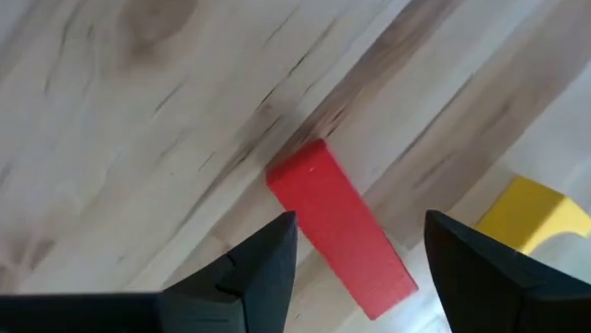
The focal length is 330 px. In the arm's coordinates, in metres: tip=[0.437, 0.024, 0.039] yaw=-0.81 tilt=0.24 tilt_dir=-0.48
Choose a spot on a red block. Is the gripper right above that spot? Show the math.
Red block: pixel (311, 187)
Where the gripper would land: (343, 195)
Gap right in the image ≈ -0.013 m
Gap up in the image ≈ 0.004 m
Image right, in the arm's axes = (cos(yaw), sin(yaw)) = (cos(-0.81), sin(-0.81)) = (0.689, -0.724)
Image up, in the arm's axes = (-sin(yaw), cos(yaw)) = (0.724, 0.689)
Move = gap right × image right + gap up × image up = -0.013 × (0.689, -0.724) + 0.004 × (0.724, 0.689) = (-0.006, 0.012) m
Target = tip + move = (0.437, 0.024) + (-0.006, 0.012) = (0.431, 0.036) m
Distance to move = √((-0.006)² + 0.012²) = 0.013 m
Lined up (within 0.02 m)? 0.013 < 0.02, so yes
